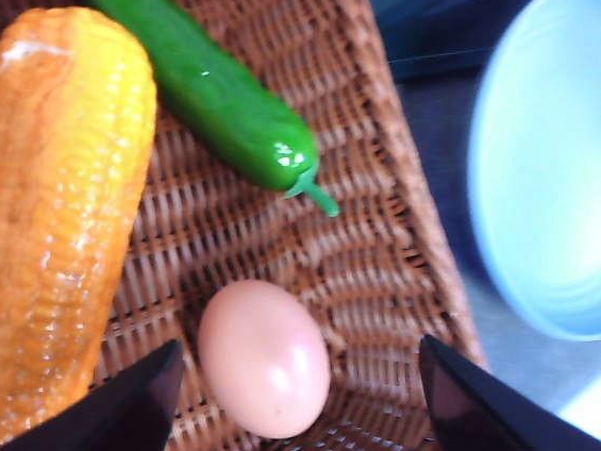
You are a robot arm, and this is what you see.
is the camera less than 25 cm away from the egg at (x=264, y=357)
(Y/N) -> Y
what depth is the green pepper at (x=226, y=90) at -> Relative to the camera, the green pepper at (x=226, y=90) sits at a depth of 17.8 cm.
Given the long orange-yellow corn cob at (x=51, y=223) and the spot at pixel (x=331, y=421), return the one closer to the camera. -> Out of the long orange-yellow corn cob at (x=51, y=223) and the spot at pixel (x=331, y=421), closest to the camera is the long orange-yellow corn cob at (x=51, y=223).
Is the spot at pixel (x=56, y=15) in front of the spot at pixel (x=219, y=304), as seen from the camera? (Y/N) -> Y
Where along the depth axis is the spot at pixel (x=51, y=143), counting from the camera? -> The spot at pixel (x=51, y=143) has a depth from the camera of 13.2 cm.
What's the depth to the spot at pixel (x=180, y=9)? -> Looking through the camera, the spot at pixel (x=180, y=9) is about 18.2 cm away.
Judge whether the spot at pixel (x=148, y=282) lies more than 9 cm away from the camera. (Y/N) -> Y
